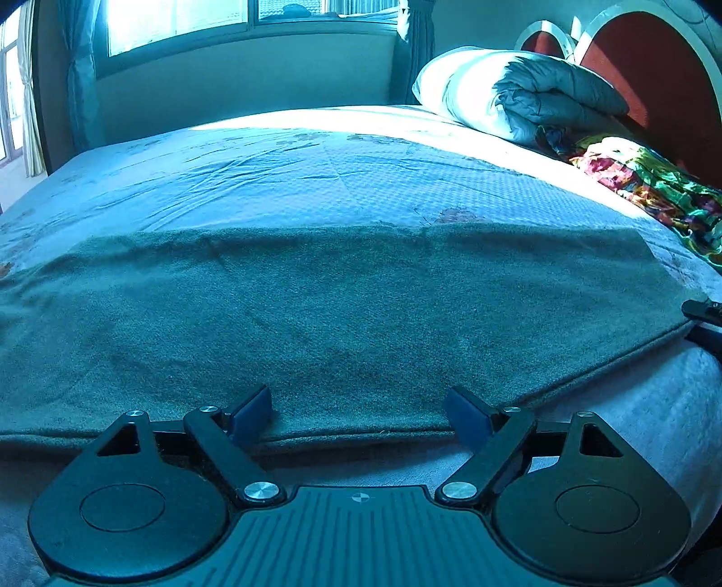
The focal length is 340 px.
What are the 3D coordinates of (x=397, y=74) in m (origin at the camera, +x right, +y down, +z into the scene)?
(0.192, -1.261, 1.451)

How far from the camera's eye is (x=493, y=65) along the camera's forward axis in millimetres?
608

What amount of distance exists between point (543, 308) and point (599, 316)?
4.8 cm

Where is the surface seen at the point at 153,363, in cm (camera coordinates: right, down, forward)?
(-10.8, 2.6, 15.1)

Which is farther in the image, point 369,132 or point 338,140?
point 369,132

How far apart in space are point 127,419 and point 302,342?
10.2 cm

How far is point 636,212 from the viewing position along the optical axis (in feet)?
1.38

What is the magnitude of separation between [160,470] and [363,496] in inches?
1.79

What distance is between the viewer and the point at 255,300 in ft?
0.65

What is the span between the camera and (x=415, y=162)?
0.46 m

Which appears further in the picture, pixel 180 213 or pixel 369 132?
pixel 369 132

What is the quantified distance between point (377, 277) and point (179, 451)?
0.16 meters

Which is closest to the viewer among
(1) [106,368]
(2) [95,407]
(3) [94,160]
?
(2) [95,407]

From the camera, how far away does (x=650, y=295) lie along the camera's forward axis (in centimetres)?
22.2

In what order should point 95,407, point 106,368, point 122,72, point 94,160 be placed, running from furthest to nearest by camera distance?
point 122,72, point 94,160, point 106,368, point 95,407

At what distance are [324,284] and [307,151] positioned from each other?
387mm

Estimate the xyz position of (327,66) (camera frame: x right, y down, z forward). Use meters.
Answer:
(-0.172, -1.251, 1.370)

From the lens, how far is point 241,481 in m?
0.06

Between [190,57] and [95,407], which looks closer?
[95,407]

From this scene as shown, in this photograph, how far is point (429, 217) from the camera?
1.007 feet

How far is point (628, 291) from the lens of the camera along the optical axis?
224mm

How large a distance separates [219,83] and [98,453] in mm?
1774

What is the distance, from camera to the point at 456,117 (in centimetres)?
83.4
